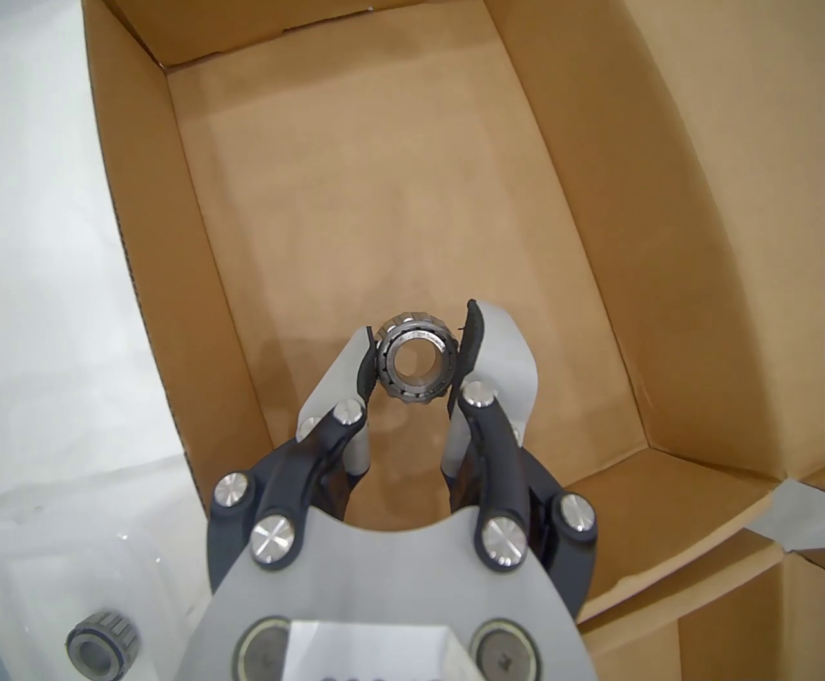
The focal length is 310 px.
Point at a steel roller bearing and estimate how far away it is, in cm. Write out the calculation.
Position in the image: (405, 327)
Opposite edges: (417, 312), (417, 402)
Span in the image = 402 − 312 = 90 px
Real span ≈ 3.5 cm
Distance = focal length × real span ÷ span in the image = 310 × 3.5 ÷ 90 = 12.1 cm
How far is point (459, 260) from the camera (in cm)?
16.7
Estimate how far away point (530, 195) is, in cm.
17.0
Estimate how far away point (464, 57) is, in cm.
17.2
